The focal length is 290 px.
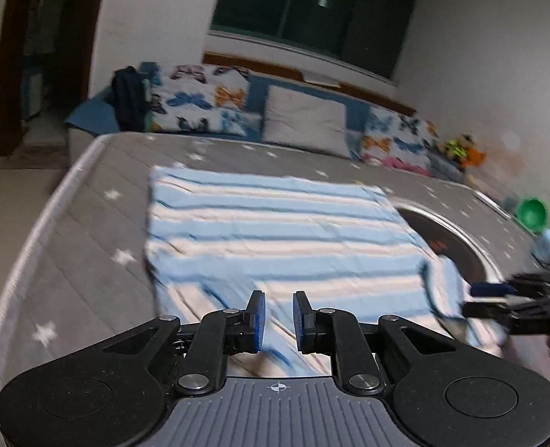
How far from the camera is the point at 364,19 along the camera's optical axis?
2313mm

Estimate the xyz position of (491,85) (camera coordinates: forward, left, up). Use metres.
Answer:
(1.626, -1.696, 1.102)

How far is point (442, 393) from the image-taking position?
49 millimetres

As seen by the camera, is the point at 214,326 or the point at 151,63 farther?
the point at 151,63

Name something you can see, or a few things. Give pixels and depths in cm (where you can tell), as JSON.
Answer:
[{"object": "grey pillow", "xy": [303, 119], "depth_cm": 180.0}, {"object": "grey star-print table cover", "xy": [85, 214], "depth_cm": 29.2}, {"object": "green cup", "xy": [531, 214]}]

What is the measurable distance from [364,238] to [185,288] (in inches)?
9.93

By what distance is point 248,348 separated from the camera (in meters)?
0.100

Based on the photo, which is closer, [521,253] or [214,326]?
[214,326]

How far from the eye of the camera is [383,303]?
0.926 ft

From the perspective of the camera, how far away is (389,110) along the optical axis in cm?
202.2

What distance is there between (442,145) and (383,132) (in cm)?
55.3

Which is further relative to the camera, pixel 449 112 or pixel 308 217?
pixel 449 112

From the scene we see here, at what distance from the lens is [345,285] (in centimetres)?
29.4

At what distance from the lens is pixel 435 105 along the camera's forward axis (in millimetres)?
2237

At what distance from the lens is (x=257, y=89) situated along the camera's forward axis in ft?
5.739

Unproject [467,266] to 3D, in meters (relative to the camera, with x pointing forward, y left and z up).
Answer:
(0.419, -0.331, -0.073)

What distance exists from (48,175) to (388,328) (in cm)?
206.6

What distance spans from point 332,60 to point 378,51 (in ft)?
2.214
